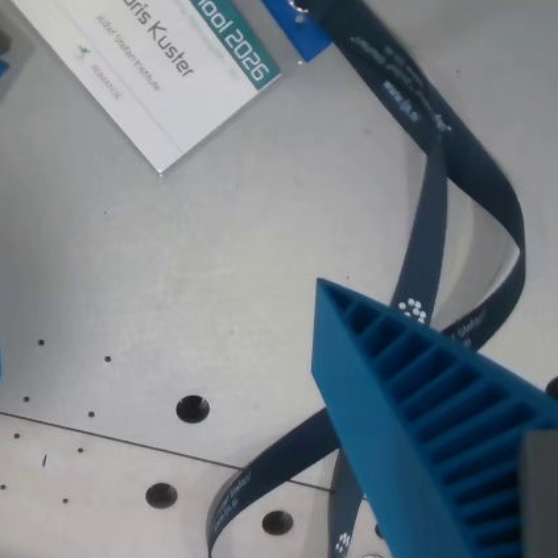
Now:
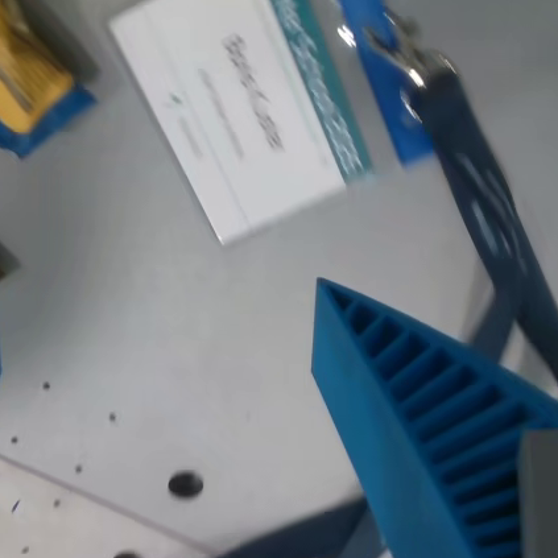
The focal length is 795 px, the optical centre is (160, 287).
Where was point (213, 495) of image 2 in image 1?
[220, 414]
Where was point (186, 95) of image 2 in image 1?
[92, 44]
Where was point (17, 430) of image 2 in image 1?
[27, 390]
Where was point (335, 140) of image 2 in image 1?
[238, 52]
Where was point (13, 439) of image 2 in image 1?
[25, 399]
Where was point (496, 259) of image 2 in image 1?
[419, 126]
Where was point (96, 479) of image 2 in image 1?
[109, 420]
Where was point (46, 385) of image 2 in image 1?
[41, 342]
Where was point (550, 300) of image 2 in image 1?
[483, 156]
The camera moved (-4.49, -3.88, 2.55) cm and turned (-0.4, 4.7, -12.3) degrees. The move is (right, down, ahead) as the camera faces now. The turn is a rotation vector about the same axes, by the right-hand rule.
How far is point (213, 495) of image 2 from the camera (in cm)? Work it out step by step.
Same point in image 1: (220, 414)
Lens distortion: small
Without the rotation = (220, 414) rotated by (0.4, -4.7, 12.3) degrees = (127, 411)
Parallax in x = 127 − 213 = -86 px
Pixels from centre = 127 − 160 = -33 px
Depth = (focal length × move right − pixels from centre × move ahead) / parallax = (795 × (-4.49) − (-33) × 2.55) / (-86) = (-3569.55 − (-84.15)) / (-86) = -3485.4 / (-86) = 40.5 cm
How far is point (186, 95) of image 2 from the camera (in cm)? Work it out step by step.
Same point in image 1: (92, 44)
Lens distortion: small
Without the rotation = (92, 44) rotated by (0.4, -4.7, 12.3) degrees = (81, 20)
Parallax in x = 81 − 186 = -105 px
Pixels from centre = 81 − 160 = -79 px
Depth = (focal length × move right − pixels from centre × move ahead) / parallax = (795 × (-4.49) − (-79) × 2.55) / (-105) = (-3569.55 − (-201.45)) / (-105) = -3368.1 / (-105) = 32.1 cm
